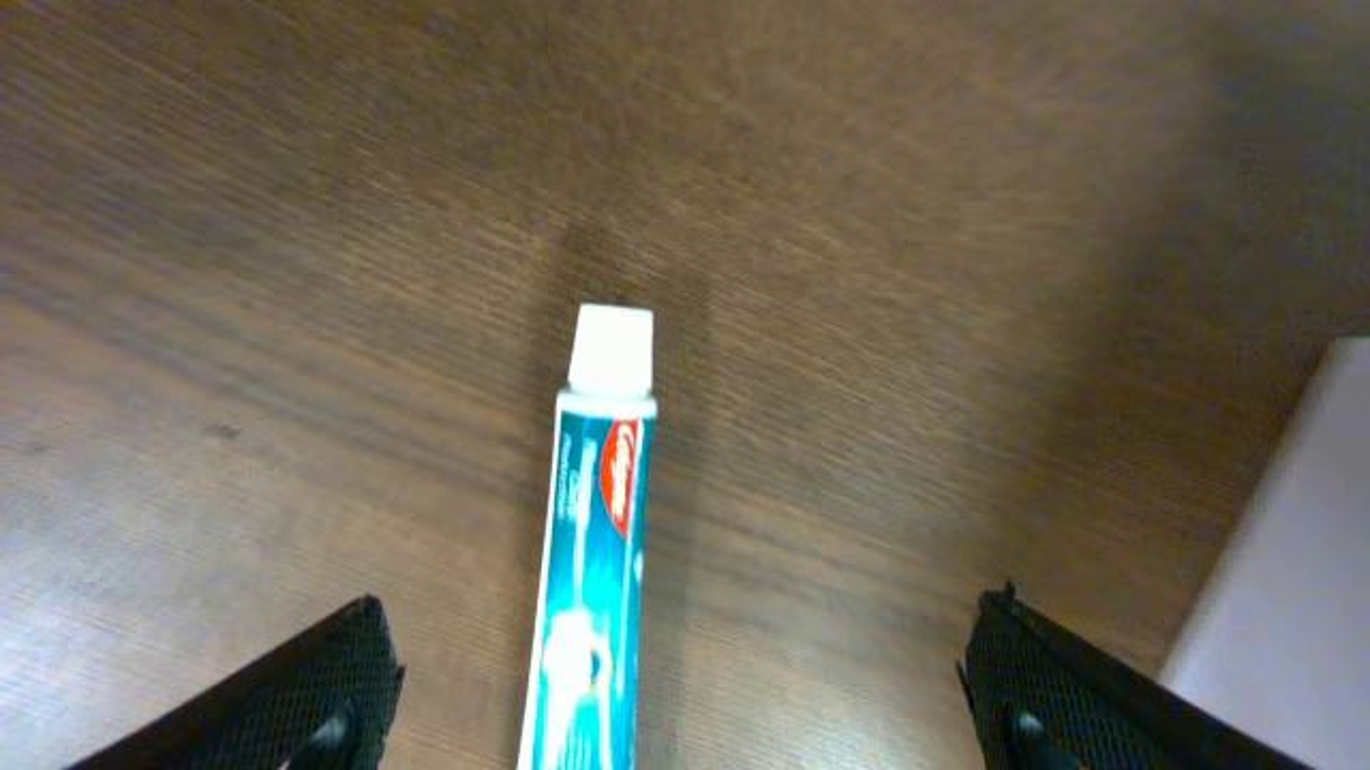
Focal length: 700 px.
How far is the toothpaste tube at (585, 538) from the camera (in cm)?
15.1
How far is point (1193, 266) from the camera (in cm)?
18.2
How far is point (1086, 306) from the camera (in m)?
0.179
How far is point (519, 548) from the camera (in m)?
0.167
